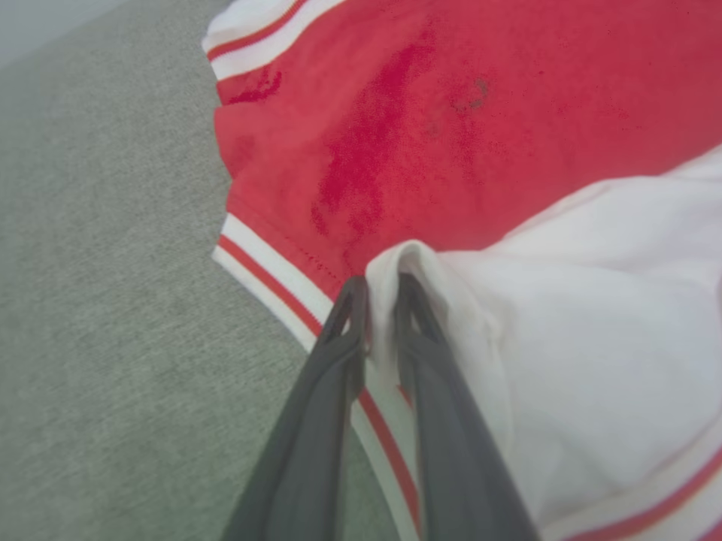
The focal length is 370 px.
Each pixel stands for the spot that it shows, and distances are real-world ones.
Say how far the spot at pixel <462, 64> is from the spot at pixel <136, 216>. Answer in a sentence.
distance from the spot at pixel <462, 64> to the spot at pixel <136, 216> is roughly 0.139 m
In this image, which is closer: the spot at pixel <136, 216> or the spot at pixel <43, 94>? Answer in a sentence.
Comparing how far the spot at pixel <136, 216> and the spot at pixel <43, 94> are from the camera, the nearer is the spot at pixel <136, 216>.
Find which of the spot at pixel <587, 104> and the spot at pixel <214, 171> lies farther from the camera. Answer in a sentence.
Of the spot at pixel <587, 104> and the spot at pixel <214, 171>, the one farther from the camera is the spot at pixel <214, 171>.
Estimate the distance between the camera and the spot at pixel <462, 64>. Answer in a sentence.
The depth of the spot at pixel <462, 64> is 0.136 m.
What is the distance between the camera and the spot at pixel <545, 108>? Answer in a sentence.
The camera's distance to the spot at pixel <545, 108> comes out to 0.125 m.
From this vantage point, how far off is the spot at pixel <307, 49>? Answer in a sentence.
The spot at pixel <307, 49> appears at a camera distance of 0.142 m.
